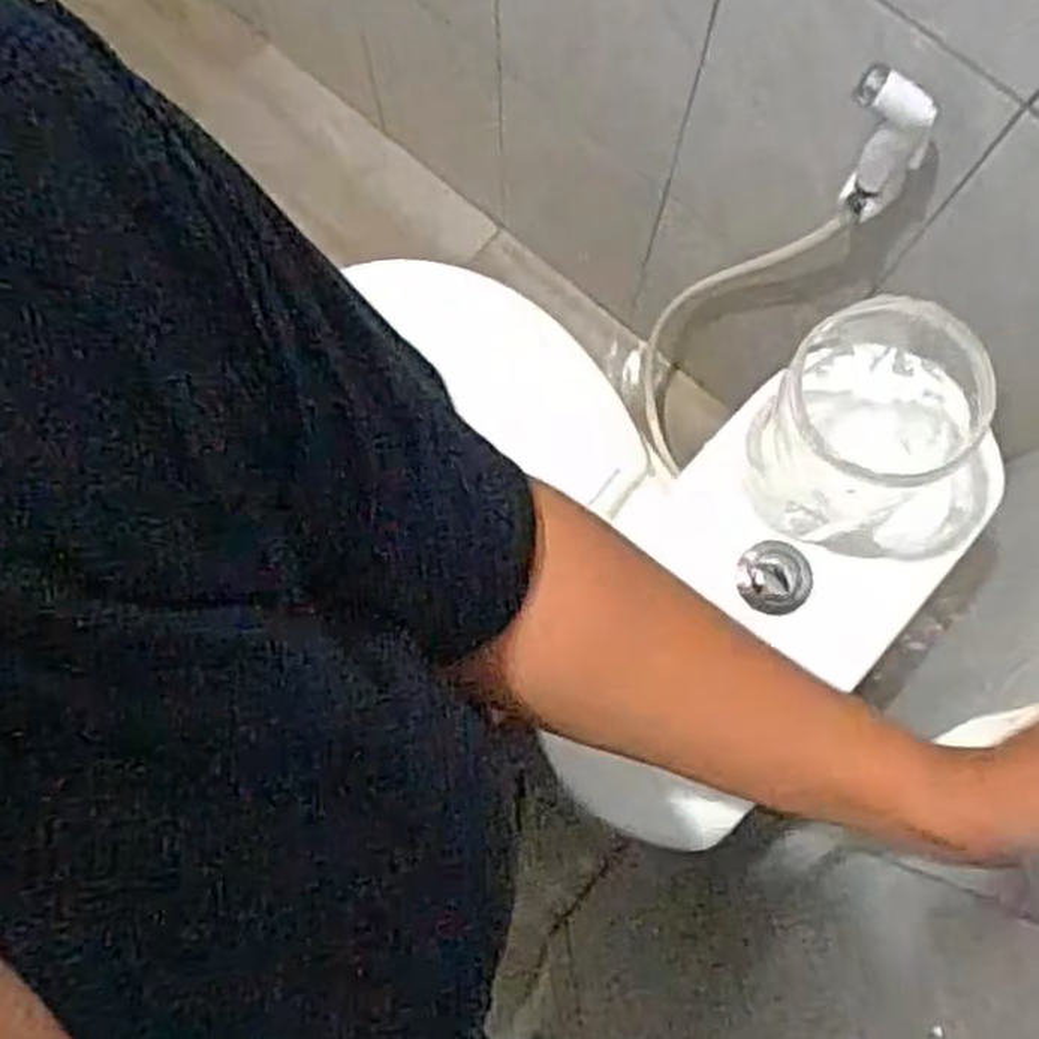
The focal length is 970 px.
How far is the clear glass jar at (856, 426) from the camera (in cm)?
55.4
